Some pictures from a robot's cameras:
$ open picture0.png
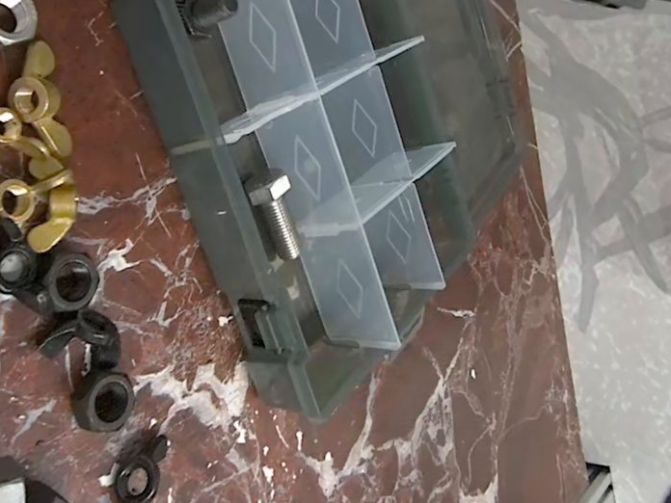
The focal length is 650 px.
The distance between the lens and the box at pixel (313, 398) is 34.6 centimetres.
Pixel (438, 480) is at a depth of 51.7 centimetres.
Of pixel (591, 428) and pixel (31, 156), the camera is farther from pixel (591, 428).
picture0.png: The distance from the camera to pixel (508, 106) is 61.1 centimetres.
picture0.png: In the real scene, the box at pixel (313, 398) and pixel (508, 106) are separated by 37.6 centimetres, point to point.
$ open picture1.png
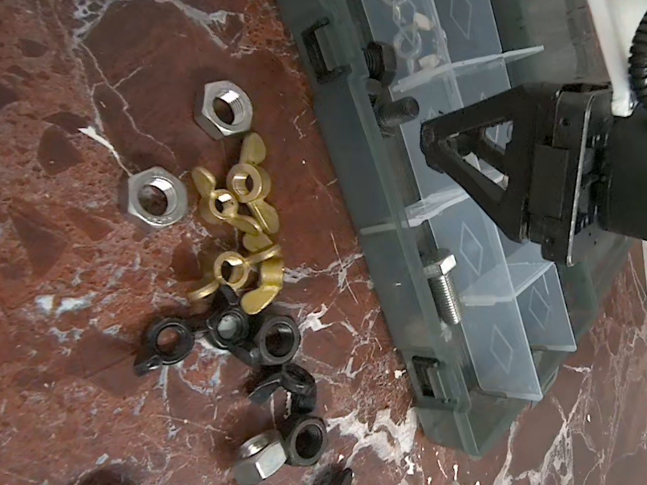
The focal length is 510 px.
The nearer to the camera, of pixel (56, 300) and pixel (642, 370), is pixel (56, 300).
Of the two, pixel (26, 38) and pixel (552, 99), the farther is pixel (26, 38).
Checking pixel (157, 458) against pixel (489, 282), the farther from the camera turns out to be pixel (489, 282).
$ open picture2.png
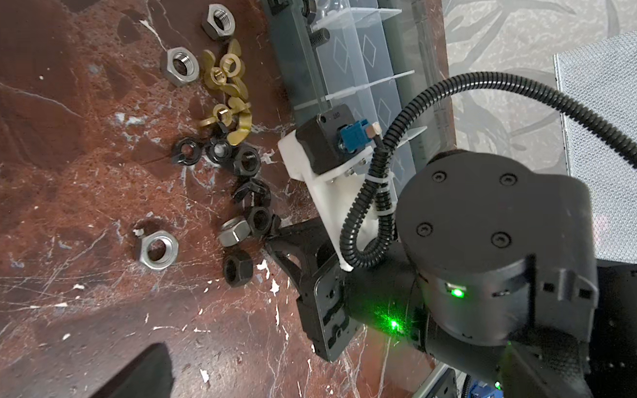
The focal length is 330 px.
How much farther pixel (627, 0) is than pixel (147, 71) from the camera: 27.1 centimetres.
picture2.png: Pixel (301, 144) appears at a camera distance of 20.3 centimetres.
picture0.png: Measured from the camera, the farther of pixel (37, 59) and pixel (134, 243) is pixel (134, 243).
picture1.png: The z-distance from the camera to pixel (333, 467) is 30.6 centimetres.
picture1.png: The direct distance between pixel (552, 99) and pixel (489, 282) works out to 16.4 centimetres.
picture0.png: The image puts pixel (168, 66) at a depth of 30.1 centimetres.
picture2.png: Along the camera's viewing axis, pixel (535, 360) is 8.3 centimetres out.
